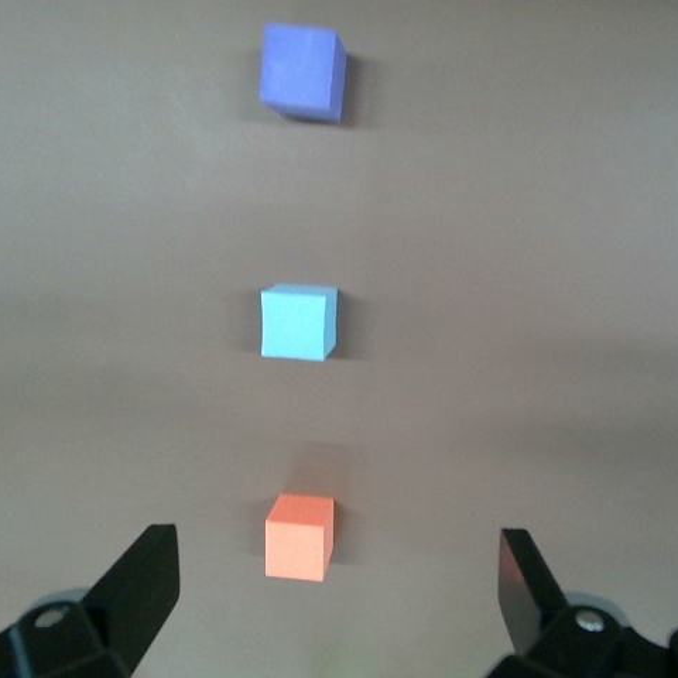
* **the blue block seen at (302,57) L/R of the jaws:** Left
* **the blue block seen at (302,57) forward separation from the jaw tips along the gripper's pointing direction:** 0.313 meters
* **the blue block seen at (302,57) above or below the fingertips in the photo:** Above
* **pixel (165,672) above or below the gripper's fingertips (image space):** Below
